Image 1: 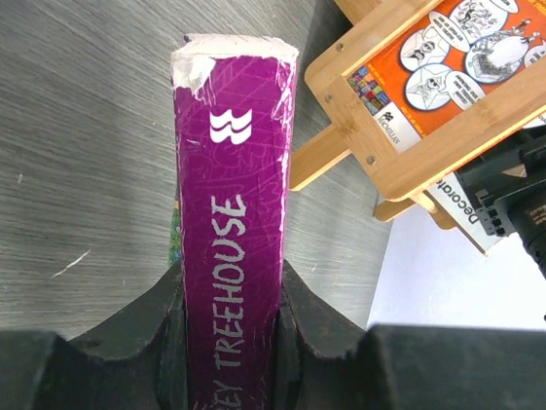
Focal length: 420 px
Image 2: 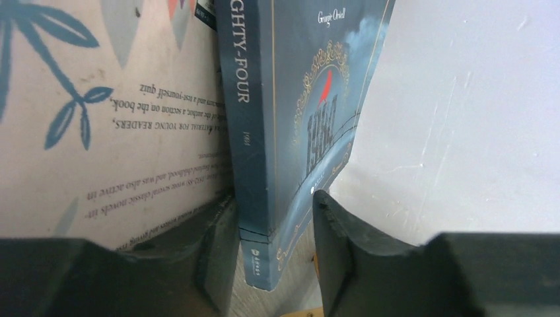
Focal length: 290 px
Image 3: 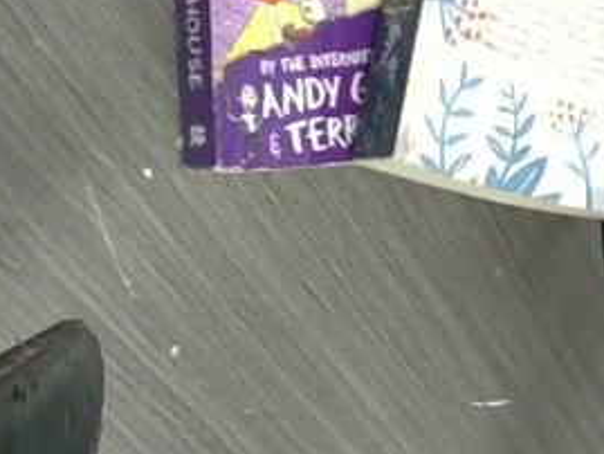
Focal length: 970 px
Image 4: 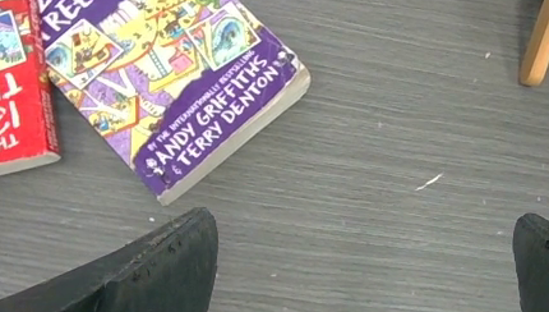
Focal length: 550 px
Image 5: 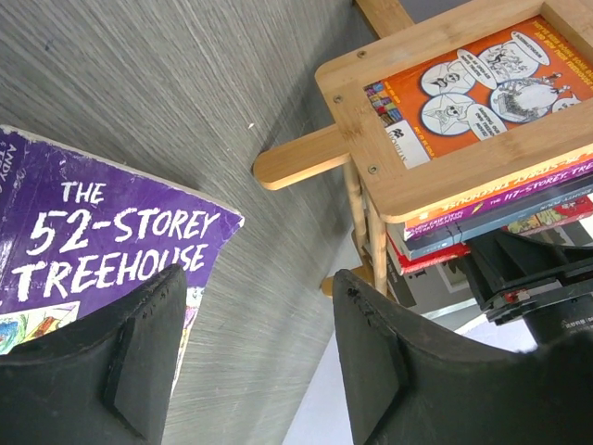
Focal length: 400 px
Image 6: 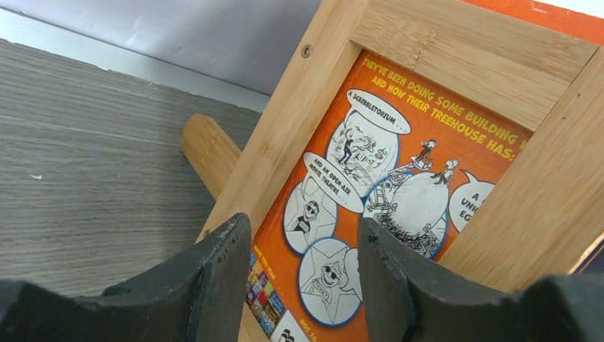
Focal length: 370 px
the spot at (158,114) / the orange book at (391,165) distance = 16.7 centimetres
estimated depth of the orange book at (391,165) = 15.4 centimetres
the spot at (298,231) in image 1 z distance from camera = 46.0 centimetres
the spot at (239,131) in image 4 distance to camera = 37.1 centimetres
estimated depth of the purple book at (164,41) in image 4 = 39.8 centimetres
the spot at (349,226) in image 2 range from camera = 9.1 centimetres
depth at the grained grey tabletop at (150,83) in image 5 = 18.7 centimetres
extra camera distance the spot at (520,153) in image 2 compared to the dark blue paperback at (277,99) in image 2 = 11.9 centimetres
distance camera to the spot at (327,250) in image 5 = 57.9 centimetres
